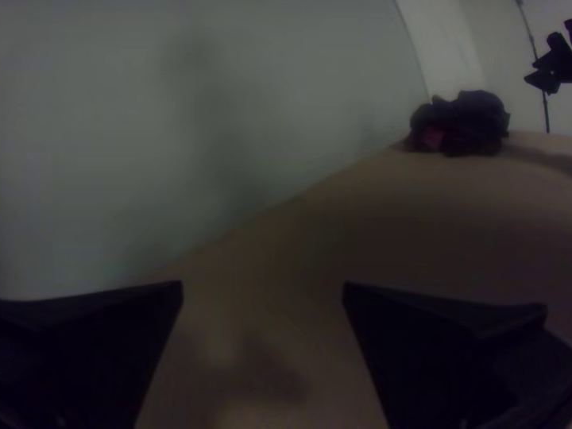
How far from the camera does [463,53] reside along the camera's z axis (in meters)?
1.245

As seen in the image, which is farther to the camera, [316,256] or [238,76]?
[238,76]

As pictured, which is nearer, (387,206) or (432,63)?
(387,206)

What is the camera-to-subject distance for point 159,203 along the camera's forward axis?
0.591 m

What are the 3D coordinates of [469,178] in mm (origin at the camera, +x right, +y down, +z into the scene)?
(349, -69, 431)

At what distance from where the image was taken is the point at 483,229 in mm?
291

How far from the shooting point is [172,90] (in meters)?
0.561

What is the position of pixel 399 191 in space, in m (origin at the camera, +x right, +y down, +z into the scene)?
(0.215, -0.045, 0.487)

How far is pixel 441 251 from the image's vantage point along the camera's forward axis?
29.2cm

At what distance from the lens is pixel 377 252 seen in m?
0.340

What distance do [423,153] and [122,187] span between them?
0.742 metres

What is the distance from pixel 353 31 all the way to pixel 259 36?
386 millimetres

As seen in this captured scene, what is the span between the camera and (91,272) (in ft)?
1.722

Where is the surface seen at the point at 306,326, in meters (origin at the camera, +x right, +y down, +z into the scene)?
(0.022, 0.114, 0.263)

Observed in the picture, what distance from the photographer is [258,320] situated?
293 mm

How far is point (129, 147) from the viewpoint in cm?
53.6

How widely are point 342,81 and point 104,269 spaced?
0.876m

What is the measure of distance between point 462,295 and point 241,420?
9.05 inches

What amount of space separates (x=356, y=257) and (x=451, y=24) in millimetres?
1781

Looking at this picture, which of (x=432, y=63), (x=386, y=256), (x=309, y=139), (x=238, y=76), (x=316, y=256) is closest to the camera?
(x=386, y=256)

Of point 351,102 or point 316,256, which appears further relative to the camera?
point 351,102

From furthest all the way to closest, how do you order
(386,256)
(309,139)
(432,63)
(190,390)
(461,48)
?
(461,48), (432,63), (309,139), (386,256), (190,390)

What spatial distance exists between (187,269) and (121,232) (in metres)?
0.231
